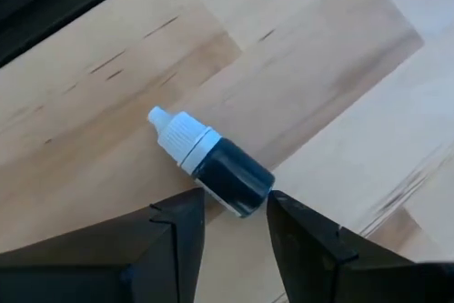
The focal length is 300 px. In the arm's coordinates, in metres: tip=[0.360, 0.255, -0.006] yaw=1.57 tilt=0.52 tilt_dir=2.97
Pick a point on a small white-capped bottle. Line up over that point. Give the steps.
Small white-capped bottle: at (234, 177)
Going straight down, the gripper lands at: (240, 200)
Gap right in the image ≈ -0.006 m
Gap up in the image ≈ 0.007 m
Image right, in the arm's axes = (cos(yaw), sin(yaw)) = (cos(1.57), sin(1.57)) = (0.001, 1.000)
Image up, in the arm's axes = (-sin(yaw), cos(yaw)) = (-1.000, 0.001)
Move = gap right × image right + gap up × image up = -0.006 × (0.001, 1.000) + 0.007 × (-1.000, 0.001) = (-0.007, -0.006) m
Target = tip + move = (0.360, 0.255) + (-0.007, -0.006) = (0.353, 0.249) m
Length of the move = √((-0.007)² + (-0.006)²) = 0.009 m
Lined up before moving (within 0.02 m)? 0.009 < 0.02, so yes
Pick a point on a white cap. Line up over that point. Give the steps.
White cap: at (186, 139)
Going straight down, the gripper lands at: (240, 200)
Gap right in the image ≈ -0.020 m
Gap up in the image ≈ 0.019 m
Image right, in the arm's axes = (cos(yaw), sin(yaw)) = (cos(1.57), sin(1.57)) = (0.001, 1.000)
Image up, in the arm's axes = (-sin(yaw), cos(yaw)) = (-1.000, 0.001)
Move = gap right × image right + gap up × image up = -0.020 × (0.001, 1.000) + 0.019 × (-1.000, 0.001) = (-0.019, -0.020) m
Target = tip + move = (0.360, 0.255) + (-0.019, -0.020) = (0.341, 0.235) m
Length of the move = √((-0.019)² + (-0.020)²) = 0.028 m
Lined up before moving (within 0.02 m)? 0.028 ≥ 0.02, so no
